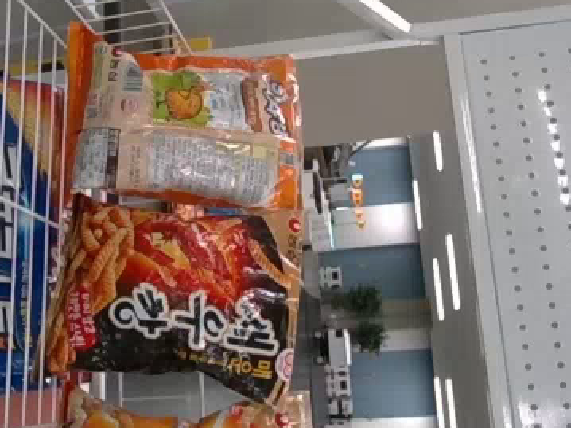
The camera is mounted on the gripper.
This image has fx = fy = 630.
Question: Calculate the distance from the surface at (477, 80) to the black bag at pixel (182, 295). Tell me briefly.
Answer: Straight line: 32.7 cm.

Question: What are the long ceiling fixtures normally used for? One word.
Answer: Lighting

Question: Depth estimate for the black bag at pixel (182, 295), please. Tell me briefly.
Answer: It's roughly 50.4 cm from the lens.

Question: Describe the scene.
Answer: The photo appears turned on its side and shows packaged snacks in a white wire rack, including a mostly black bag with red and orange artwork and an orange package with a pale label. Behind them is a bright indoor room with long ceiling lights, blue and white wall sections, and dark green plants. A white panel with rows of small holes is on the right.

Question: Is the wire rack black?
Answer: No, the wire rack is white.

Question: is the surface at (492, 69) closer than 30 cm to the camera
True or false?
Answer: false

